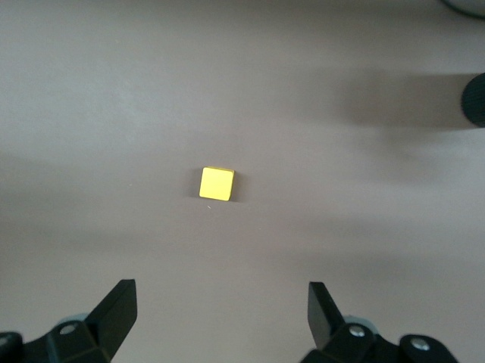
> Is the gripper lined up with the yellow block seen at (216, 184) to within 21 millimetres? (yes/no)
No.
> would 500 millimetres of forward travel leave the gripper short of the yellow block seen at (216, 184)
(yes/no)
No.
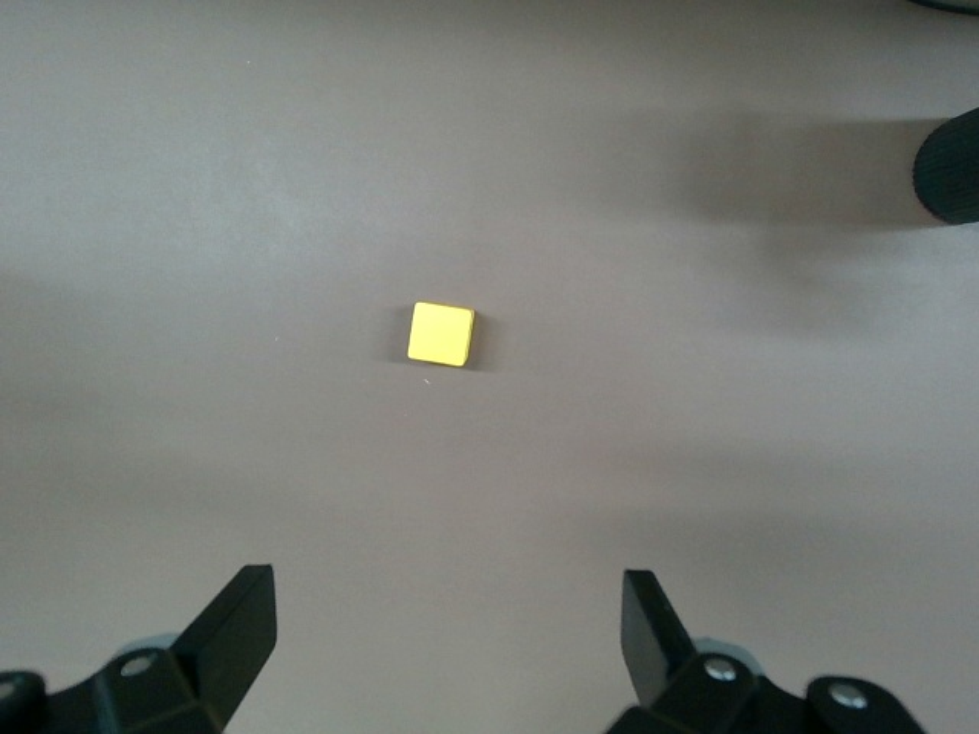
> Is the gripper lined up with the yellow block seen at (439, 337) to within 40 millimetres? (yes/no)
No.
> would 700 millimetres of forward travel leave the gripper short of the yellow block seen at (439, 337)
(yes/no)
No.
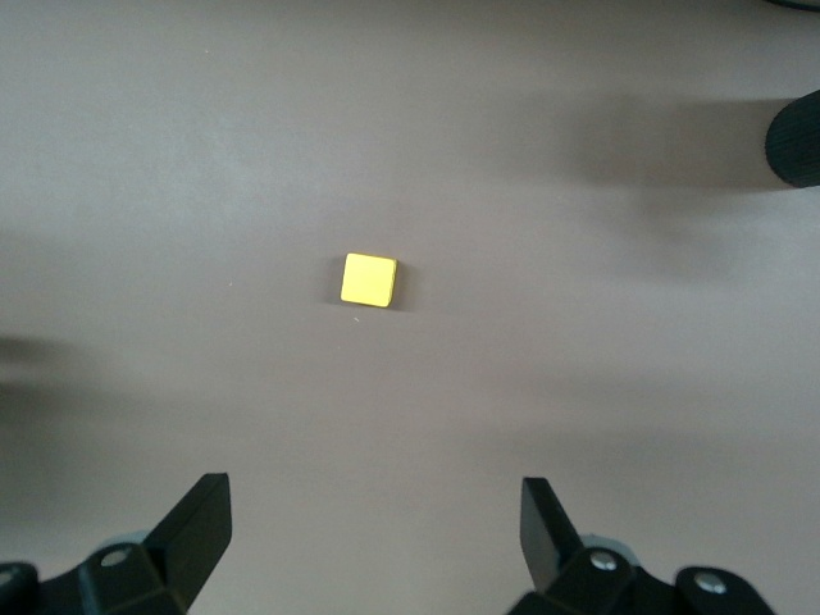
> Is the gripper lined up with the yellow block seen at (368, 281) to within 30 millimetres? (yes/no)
No.
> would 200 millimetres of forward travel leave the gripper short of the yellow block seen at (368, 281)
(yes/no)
Yes.
